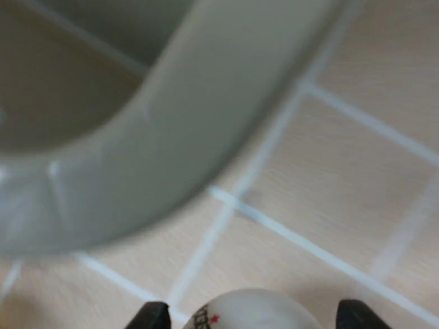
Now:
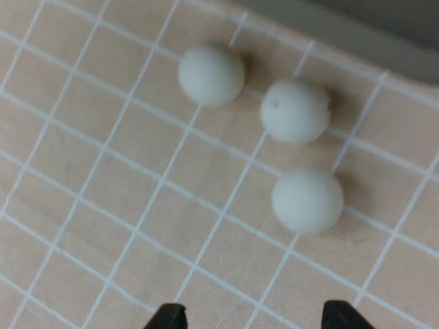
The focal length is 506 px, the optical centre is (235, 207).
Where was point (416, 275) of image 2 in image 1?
out of view
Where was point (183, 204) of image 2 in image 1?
out of view
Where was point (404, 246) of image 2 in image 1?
out of view
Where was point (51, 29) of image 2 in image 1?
out of view
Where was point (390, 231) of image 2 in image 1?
out of view
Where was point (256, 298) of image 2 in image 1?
out of view
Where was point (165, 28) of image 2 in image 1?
out of view
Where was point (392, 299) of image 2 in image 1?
out of view
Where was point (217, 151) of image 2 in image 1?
out of view
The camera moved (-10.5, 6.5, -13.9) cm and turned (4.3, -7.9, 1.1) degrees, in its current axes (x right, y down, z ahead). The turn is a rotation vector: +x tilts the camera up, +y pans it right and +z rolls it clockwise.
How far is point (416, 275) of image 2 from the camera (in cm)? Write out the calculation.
In image 1: out of view, so can't triangulate
Depth by eye ≈ 28.8 cm
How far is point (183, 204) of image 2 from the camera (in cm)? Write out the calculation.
In image 1: out of view, so can't triangulate
Depth by eye ≈ 32.7 cm
